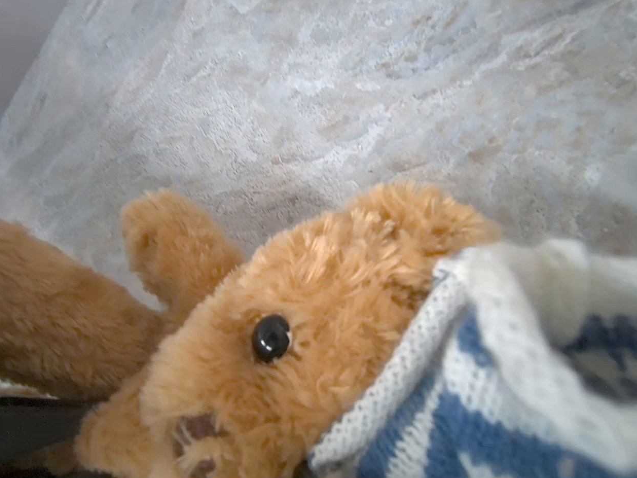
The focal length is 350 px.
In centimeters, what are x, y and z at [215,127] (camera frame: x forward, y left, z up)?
(29.5, 8.6, 8.3)

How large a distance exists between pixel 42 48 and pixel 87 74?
0.426ft

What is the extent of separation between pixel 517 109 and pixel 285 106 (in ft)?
0.50

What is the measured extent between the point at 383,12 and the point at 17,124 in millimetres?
461

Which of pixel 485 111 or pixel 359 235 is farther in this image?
pixel 485 111

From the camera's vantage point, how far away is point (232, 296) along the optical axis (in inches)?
3.86

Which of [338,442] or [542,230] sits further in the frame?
[542,230]

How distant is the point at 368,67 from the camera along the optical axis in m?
0.25

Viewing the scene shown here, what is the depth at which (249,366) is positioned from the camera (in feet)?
0.29

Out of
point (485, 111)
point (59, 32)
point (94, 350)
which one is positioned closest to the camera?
point (94, 350)

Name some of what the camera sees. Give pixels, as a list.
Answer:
- shirt [582, 404]

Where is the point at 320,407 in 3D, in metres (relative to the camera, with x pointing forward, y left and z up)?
(0.084, 0.000, -0.040)

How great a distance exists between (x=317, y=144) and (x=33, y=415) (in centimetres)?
20.4

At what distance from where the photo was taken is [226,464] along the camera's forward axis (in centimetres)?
7.8

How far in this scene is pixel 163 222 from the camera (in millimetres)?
163

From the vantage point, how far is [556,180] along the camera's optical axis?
182 millimetres

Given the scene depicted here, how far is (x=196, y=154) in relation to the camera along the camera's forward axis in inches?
11.63

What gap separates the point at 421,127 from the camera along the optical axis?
221 millimetres
